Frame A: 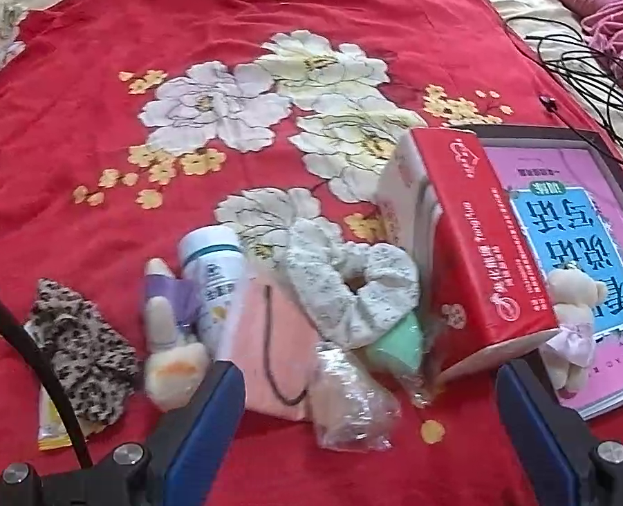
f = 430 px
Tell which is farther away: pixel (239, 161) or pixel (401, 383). Pixel (239, 161).
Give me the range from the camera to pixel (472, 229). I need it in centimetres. 27.1 cm.
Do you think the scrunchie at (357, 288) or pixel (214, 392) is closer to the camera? Pixel (214, 392).
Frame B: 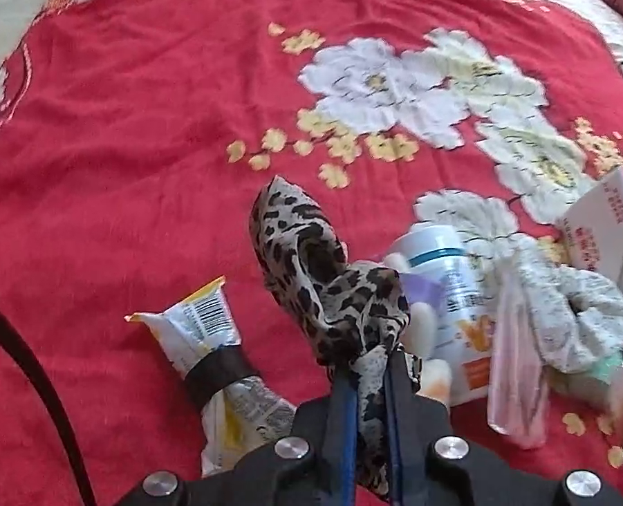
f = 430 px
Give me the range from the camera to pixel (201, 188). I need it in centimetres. 29.0 cm.
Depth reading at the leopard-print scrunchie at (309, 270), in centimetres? 12.2 cm.
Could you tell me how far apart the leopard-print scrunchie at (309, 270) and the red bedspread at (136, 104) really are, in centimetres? 27.6 cm.
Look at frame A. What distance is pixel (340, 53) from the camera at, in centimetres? 49.8 cm.
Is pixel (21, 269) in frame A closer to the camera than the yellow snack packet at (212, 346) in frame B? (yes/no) No.
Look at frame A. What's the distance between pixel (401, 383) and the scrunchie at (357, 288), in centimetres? 7.8 cm.
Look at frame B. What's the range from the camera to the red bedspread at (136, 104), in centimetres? 31.8 cm.
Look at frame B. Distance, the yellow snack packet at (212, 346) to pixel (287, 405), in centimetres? 4.9 cm.
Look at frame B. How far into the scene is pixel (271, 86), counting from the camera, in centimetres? 35.6 cm.
